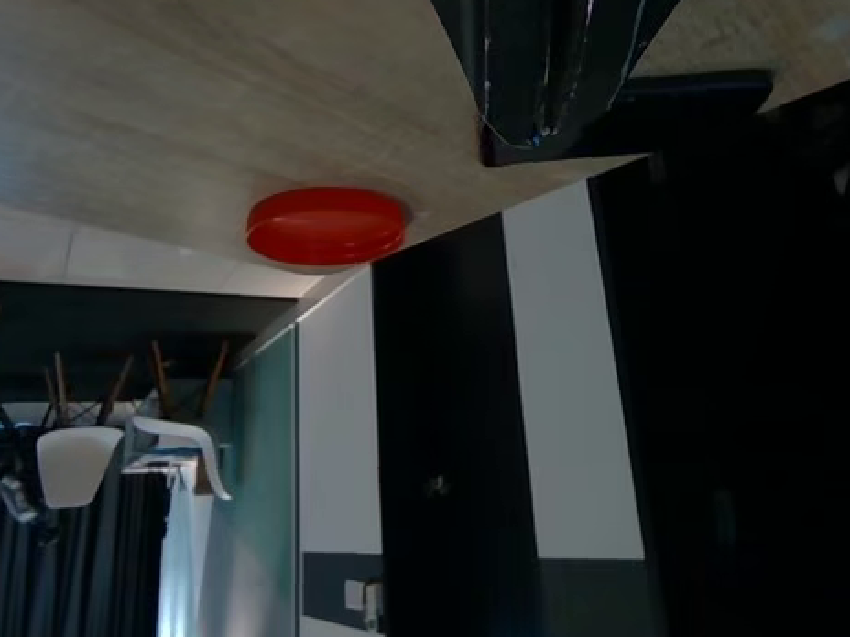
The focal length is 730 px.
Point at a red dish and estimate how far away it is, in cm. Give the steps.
Pixel: (325, 224)
Opposite edges: (246, 227), (405, 227)
Size in the image = 405 - 246 = 159 px
Real size: about 12.0 cm
Depth = focal length * real size / size in the image = 730 * 12.0 / 159 = 55.1 cm
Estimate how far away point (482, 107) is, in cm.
8.9
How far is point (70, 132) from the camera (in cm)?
38.9
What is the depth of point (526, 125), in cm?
9.3
